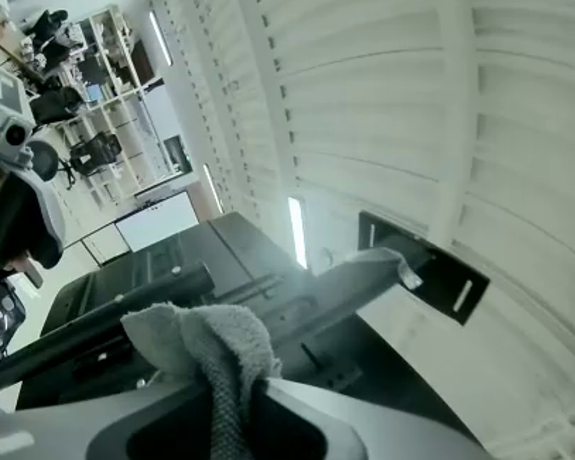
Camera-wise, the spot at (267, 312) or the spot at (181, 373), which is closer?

the spot at (181, 373)

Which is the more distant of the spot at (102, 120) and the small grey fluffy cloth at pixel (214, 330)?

the spot at (102, 120)

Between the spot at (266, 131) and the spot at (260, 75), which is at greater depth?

the spot at (266, 131)

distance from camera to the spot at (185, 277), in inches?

approx. 10.1 inches

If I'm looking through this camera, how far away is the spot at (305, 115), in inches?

approx. 78.4 inches

